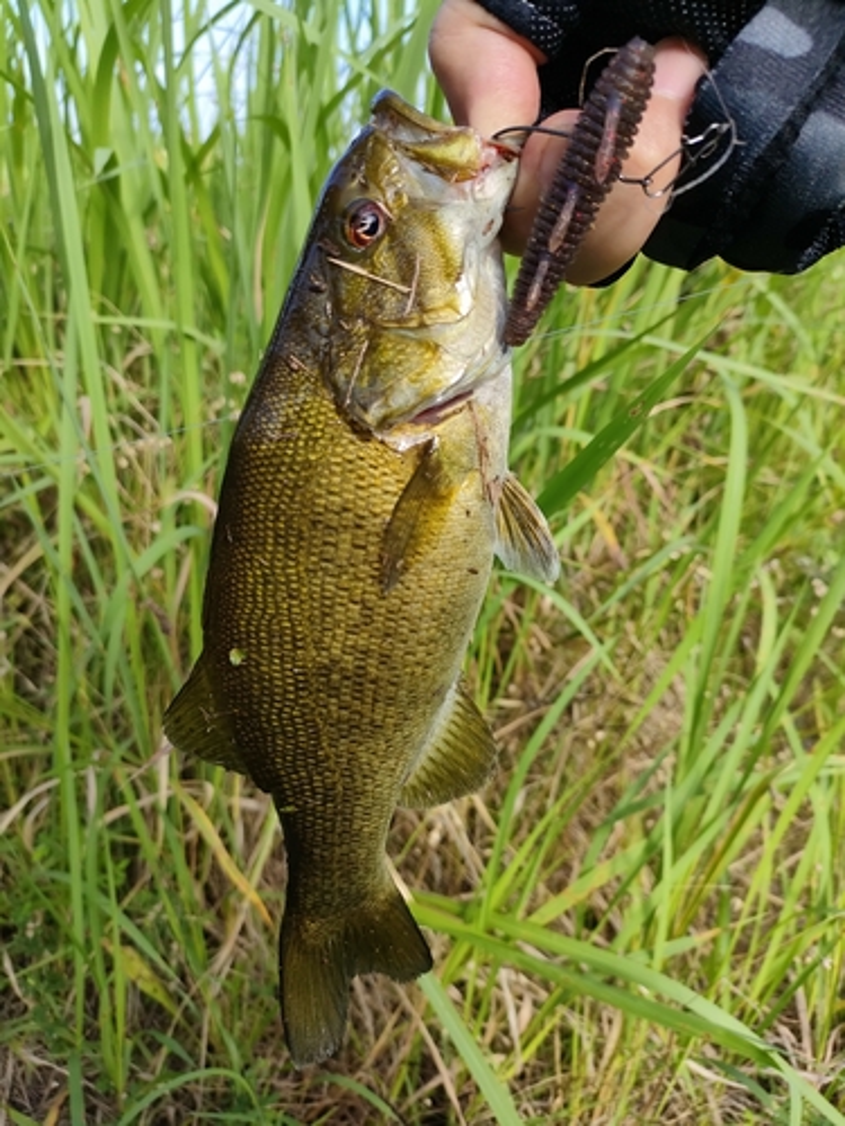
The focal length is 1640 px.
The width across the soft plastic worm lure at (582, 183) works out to 14 mm.
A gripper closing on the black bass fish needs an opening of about 105 mm.
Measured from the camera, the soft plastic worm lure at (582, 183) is 427 mm away.
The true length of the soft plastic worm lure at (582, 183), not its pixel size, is 85 mm.
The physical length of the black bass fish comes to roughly 295 mm.
